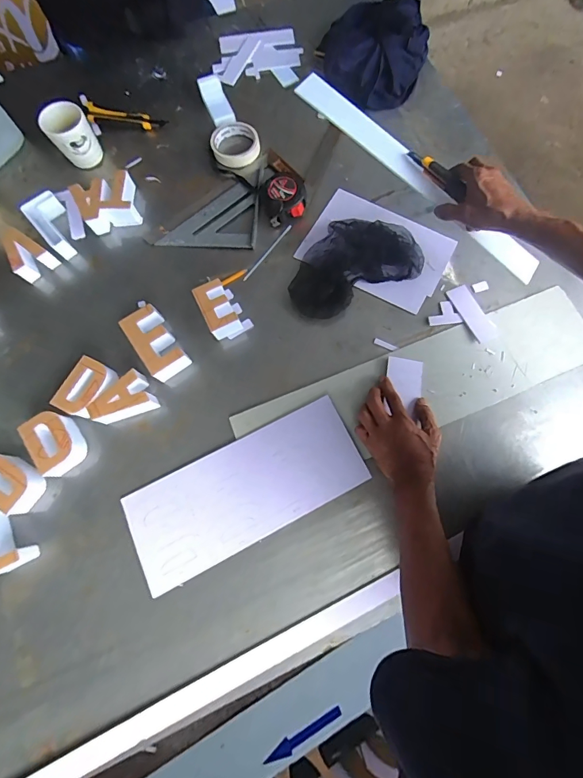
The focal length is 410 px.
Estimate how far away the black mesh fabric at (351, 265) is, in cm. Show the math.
Edges: (288, 292), (410, 233)
True size across the view ≈ 23.7 cm
Apparent size = sqrt((410 - 288)^2 + (292 - 233)^2) = 136 px
Depth = focal length * true size / apparent size = 410 * 23.7 / 136 = 71.4 cm
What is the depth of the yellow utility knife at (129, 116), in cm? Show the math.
Edges: (81, 102), (167, 124)
True size across the view ≈ 17.5 cm
Apparent size = sqrt((167 - 81)^2 + (124 - 102)^2) = 89 px
Depth = focal length * true size / apparent size = 410 * 17.5 / 89 = 80.6 cm
